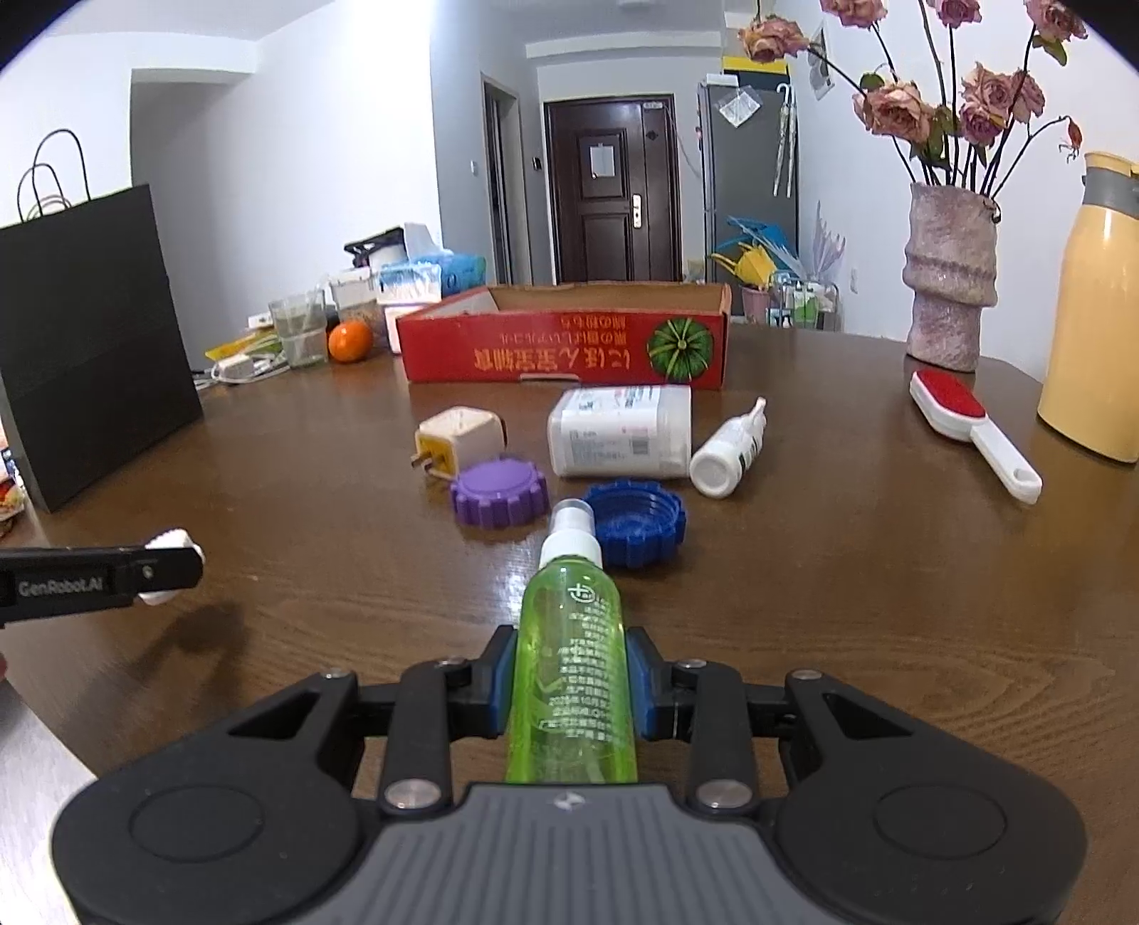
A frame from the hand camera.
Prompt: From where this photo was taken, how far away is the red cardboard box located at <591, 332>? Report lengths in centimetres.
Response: I'd estimate 46 centimetres.

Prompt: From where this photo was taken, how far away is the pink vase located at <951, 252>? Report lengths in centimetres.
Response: I'd estimate 46 centimetres.

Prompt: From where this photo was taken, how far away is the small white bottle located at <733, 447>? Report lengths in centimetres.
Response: I'd estimate 29 centimetres.

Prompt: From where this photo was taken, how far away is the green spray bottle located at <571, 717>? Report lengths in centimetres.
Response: I'd estimate 11 centimetres.

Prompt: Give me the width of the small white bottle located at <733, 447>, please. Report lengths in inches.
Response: Around 1 inch across.

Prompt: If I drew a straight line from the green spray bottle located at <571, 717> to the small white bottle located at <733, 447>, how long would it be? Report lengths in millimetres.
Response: Roughly 222 millimetres in a straight line.

